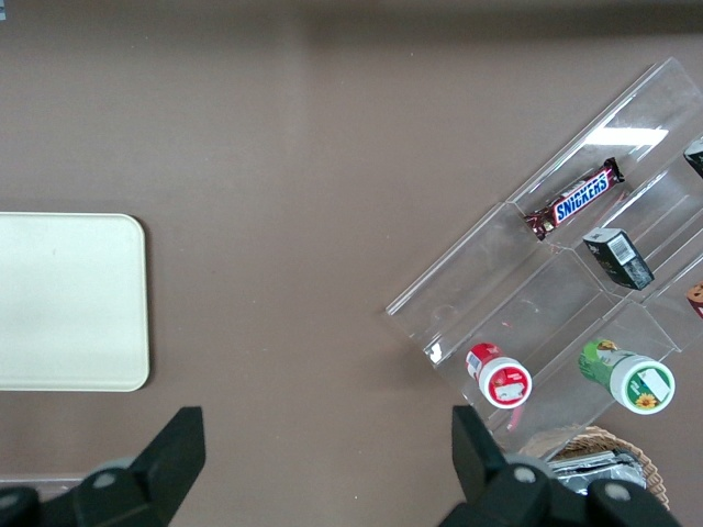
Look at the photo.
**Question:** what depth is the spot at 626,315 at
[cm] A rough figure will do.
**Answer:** 58 centimeters

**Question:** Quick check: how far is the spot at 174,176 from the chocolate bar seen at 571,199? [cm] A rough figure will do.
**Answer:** 53 centimeters

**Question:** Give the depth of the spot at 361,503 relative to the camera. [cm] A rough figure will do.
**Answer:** 65 centimeters

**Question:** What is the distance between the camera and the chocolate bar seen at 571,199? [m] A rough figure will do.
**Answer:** 0.56 meters

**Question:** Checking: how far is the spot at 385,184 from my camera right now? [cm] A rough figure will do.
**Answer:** 60 centimeters

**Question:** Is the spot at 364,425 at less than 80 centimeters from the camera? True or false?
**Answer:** true

